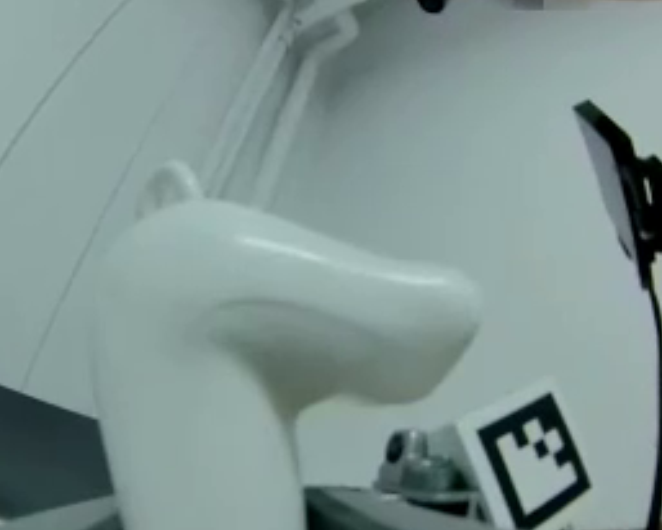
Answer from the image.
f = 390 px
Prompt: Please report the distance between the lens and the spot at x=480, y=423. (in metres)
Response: 0.173m

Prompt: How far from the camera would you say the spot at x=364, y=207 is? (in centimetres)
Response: 128.3cm

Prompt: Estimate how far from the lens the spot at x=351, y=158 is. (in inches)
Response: 57.1in

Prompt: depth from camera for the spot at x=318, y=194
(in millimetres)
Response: 1432mm

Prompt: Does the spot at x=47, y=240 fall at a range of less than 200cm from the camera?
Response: yes

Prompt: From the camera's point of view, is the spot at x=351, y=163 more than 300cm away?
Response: no

